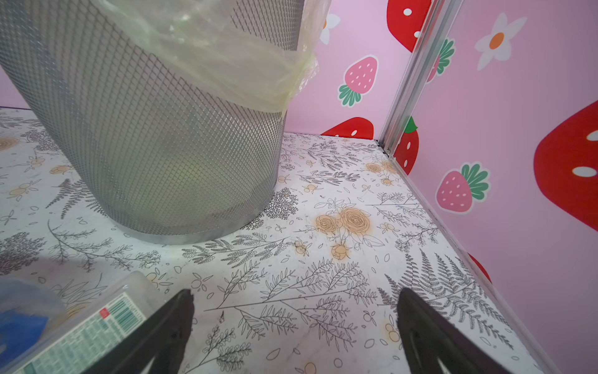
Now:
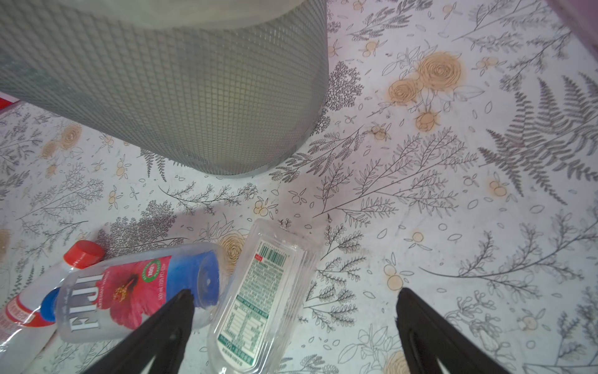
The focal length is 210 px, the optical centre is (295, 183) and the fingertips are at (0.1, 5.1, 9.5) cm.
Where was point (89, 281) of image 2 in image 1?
out of view
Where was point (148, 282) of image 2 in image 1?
out of view
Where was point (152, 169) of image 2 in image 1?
[57, 202]
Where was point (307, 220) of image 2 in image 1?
[196, 312]
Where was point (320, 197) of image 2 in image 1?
[223, 290]
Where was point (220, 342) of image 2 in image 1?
out of view
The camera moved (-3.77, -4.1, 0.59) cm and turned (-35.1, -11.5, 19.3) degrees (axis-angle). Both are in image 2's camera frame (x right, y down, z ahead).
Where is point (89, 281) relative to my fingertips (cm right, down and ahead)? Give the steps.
Match in image 1: out of view, so can't triangulate
Depth ≈ 17.5 cm
Right of the camera ≈ -17.3 cm
Down from the camera ≈ 7.6 cm
From the fingertips = (right, down, depth) - fingertips = (-17.3, 7.6, 17.5) - (0.1, 5.1, 9.5) = (-17.4, 2.5, 8.0) cm
Would closing now pinch that exact spot? no
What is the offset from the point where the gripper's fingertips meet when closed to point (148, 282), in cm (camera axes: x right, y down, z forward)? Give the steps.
Match in image 1: out of view, so can't triangulate
Depth ≈ 16.1 cm
Right of the camera ≈ -11.3 cm
Down from the camera ≈ 7.1 cm
From the fingertips = (right, down, depth) - fingertips = (-11.3, 7.1, 16.1) - (0.1, 5.1, 9.5) = (-11.4, 2.0, 6.6) cm
Would closing now pinch that exact spot? no
